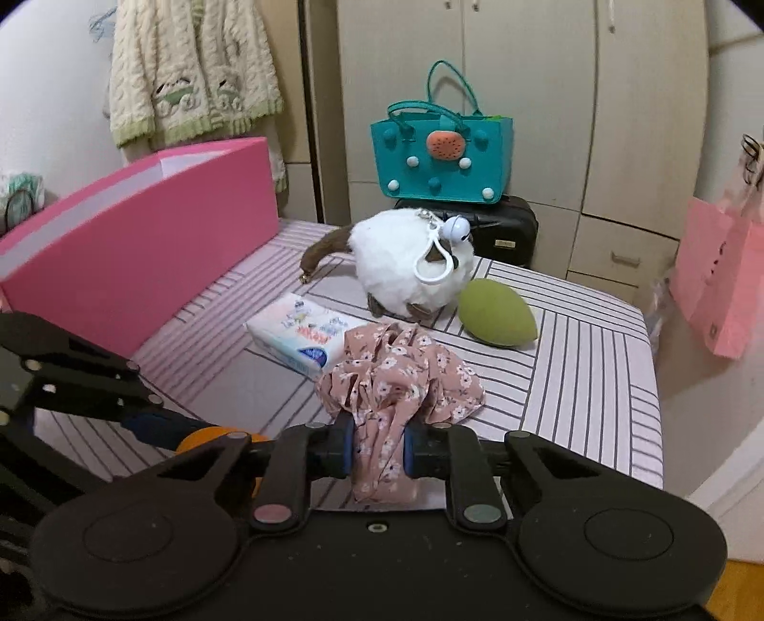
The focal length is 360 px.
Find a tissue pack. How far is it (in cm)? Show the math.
Pixel: (300, 334)
Edges: (279, 359), (319, 305)
Size in the image = sqrt((319 - 279)^2 + (359 - 305)^2) = 67 px
Actual size ≈ 4.3 cm
Distance from the camera = focal length * actual size / size in the image = 360 * 4.3 / 67 = 23.1 cm
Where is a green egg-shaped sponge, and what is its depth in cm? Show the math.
Pixel: (496, 313)
Edges: (477, 341), (517, 292)
Size in the image = sqrt((517 - 477)^2 + (341 - 292)^2) = 63 px
Actual size ≈ 4.1 cm
Distance from the camera = focal length * actual size / size in the image = 360 * 4.1 / 63 = 23.4 cm
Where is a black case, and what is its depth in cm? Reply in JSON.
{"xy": [502, 229], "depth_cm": 74.5}
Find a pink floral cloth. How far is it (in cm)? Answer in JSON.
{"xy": [401, 377], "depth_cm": 12.5}
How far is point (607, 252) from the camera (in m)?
0.866
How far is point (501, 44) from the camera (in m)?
0.632
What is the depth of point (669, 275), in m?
0.746
